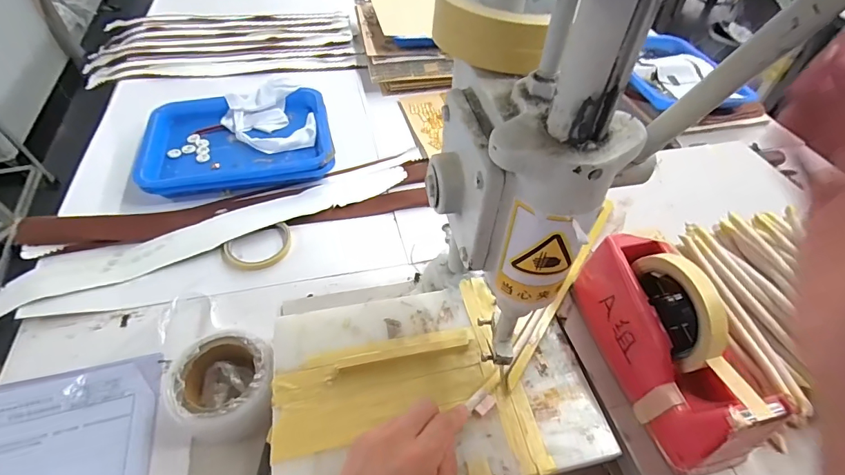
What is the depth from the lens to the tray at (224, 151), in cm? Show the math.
Opposite edges: (133, 163), (332, 140)
Physical size parallel to the image plane ≈ 33.2 cm
Size in the image = √((332 − 133)² + (163 − 140)²) = 200 px
Focal length ≈ 430 px
Distance from the camera = focal length × physical size / size in the image = 430 × 33.2 / 200 = 71.4 cm
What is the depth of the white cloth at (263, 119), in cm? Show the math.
Opposite edges: (220, 121), (315, 120)
Physical size parallel to the image plane ≈ 16.3 cm
Size in the image = √((315 − 220)² + (121 − 120)²) = 95 px
Distance from the camera = focal length × physical size / size in the image = 430 × 16.3 / 95 = 73.8 cm
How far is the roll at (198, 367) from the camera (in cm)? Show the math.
Opposite edges: (218, 331), (217, 443)
Physical size parallel to the image plane ≈ 11.2 cm
Size in the image = √((218 − 217)² + (443 − 331)²) = 112 px
Distance from the camera = focal length × physical size / size in the image = 430 × 11.2 / 112 = 43.0 cm
